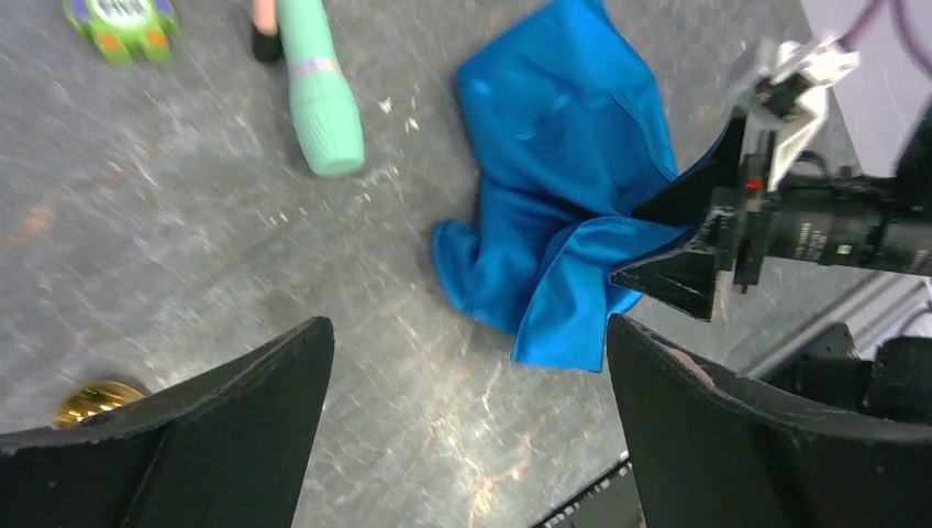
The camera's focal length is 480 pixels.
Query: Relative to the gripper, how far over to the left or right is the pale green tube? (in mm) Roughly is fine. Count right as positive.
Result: -93
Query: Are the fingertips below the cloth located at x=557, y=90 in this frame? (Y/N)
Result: Y.
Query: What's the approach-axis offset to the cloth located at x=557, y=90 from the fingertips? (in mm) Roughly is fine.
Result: 268
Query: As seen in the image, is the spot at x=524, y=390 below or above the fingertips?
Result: Below.
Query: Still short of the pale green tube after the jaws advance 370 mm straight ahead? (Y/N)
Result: N.
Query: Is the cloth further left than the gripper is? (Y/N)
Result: N.
